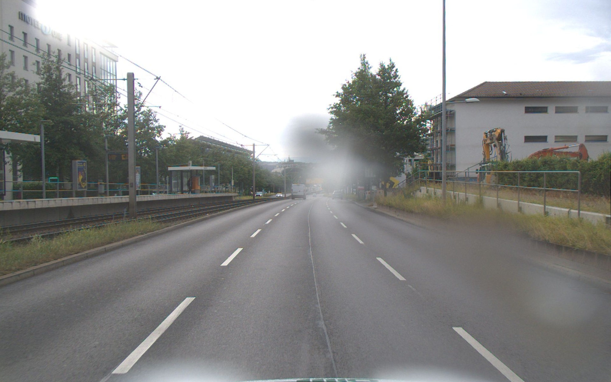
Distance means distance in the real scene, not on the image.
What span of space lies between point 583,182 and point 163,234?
60.0ft

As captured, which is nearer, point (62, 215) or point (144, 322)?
point (144, 322)

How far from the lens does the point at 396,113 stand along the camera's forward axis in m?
41.9

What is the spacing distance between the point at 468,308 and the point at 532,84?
66.1 metres

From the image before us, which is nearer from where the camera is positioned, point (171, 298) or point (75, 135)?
point (171, 298)

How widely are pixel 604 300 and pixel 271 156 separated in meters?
62.4

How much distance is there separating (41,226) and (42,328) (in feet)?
64.3

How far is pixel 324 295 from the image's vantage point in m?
7.68

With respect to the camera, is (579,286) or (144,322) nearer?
(144,322)

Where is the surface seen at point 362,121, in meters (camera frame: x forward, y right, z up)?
(44.88, 4.51, 5.56)

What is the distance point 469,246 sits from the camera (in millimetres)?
14968

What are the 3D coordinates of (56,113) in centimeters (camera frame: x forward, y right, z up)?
(5257, -2595, 726)

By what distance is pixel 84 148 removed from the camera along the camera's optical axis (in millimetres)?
53562

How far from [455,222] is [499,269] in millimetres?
8143

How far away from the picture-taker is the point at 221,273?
9601 mm

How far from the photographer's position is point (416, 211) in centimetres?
2599

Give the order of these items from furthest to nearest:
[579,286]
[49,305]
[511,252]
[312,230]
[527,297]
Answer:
[312,230]
[511,252]
[579,286]
[527,297]
[49,305]

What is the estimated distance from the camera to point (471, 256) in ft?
42.1

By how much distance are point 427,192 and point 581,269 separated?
2155cm

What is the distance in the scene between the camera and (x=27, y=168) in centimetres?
5011

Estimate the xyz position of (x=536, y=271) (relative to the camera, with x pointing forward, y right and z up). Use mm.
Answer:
(10435, 4592, -1612)

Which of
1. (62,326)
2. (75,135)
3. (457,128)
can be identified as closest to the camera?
(62,326)

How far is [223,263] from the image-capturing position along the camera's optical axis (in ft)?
36.0
